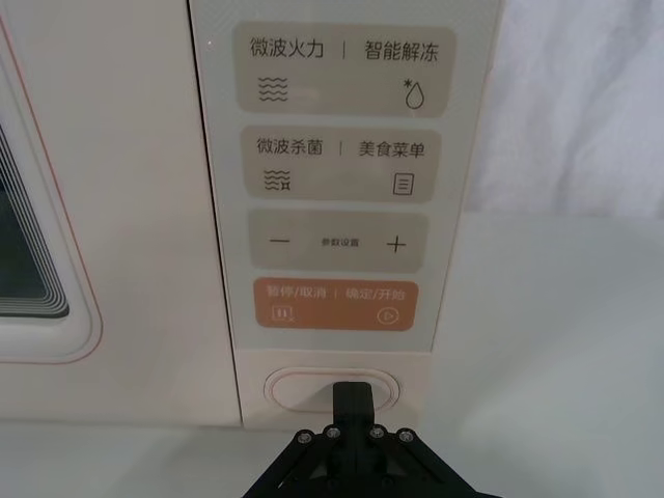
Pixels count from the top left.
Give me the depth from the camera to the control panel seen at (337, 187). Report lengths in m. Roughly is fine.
0.13 m
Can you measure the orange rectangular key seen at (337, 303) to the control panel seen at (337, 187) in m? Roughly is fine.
0.04 m
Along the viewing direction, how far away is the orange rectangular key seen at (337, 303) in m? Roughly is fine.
0.15 m
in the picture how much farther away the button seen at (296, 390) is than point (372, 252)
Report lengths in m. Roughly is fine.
0.04 m
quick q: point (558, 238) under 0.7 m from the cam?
Yes
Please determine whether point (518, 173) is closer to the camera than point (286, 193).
No
